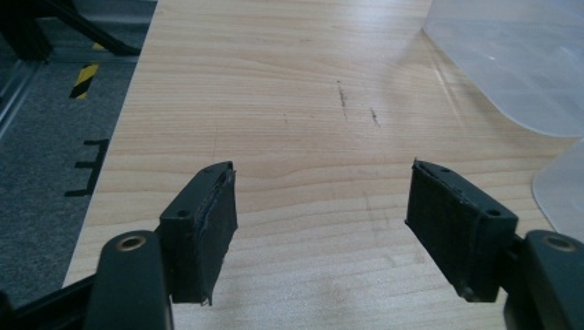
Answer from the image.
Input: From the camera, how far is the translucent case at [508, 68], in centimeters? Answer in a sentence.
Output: The distance between the lens and the translucent case at [508, 68] is 23.7cm.
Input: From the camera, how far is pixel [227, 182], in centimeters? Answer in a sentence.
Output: The distance between the lens and pixel [227, 182] is 8.8cm.
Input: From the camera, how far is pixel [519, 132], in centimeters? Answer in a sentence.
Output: The distance between the lens and pixel [519, 132] is 20.9cm.
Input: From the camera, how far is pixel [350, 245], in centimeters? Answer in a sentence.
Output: The distance between the lens and pixel [350, 245] is 14.4cm.
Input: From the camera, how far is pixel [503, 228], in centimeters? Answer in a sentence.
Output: The distance between the lens and pixel [503, 228] is 6.7cm.
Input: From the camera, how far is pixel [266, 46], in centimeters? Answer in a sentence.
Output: The distance between the lens and pixel [266, 46] is 23.3cm.
